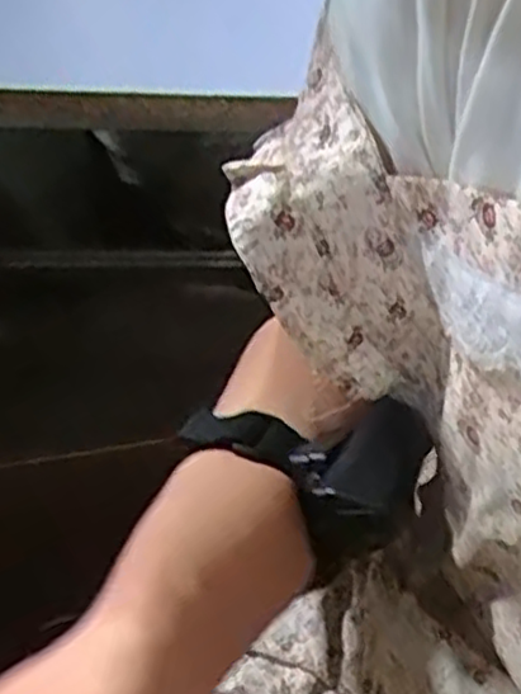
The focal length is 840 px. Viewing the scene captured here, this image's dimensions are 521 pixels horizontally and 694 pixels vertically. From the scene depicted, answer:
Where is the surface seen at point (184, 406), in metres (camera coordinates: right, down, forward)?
(-0.120, 0.098, 1.377)

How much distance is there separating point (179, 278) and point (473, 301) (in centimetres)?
103.3

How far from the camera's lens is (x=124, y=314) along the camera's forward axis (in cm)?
121.5

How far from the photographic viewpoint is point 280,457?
1.135 ft

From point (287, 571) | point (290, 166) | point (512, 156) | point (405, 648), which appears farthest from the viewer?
point (405, 648)

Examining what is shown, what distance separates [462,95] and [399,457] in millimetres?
167

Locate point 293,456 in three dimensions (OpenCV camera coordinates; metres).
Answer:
(0.014, 0.044, 0.341)

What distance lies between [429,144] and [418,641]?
8.50 inches

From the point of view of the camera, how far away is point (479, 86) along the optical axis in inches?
9.11

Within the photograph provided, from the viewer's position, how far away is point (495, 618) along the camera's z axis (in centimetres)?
31.3

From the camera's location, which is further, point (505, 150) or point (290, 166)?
point (290, 166)

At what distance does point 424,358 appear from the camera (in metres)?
0.317

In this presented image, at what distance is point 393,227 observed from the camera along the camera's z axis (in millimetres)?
277

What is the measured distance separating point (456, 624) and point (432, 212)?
0.188 m

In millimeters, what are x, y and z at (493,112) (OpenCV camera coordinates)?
(64, -64, 232)

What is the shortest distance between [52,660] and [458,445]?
0.476ft

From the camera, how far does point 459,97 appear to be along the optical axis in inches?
9.39

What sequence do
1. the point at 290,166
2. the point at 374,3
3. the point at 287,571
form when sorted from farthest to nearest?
the point at 287,571 > the point at 290,166 > the point at 374,3

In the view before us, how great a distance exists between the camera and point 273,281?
284mm

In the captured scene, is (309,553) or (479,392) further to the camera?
(309,553)

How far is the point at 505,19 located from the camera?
21.9 centimetres

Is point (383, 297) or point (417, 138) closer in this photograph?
point (417, 138)

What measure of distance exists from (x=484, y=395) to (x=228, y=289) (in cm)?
111.9
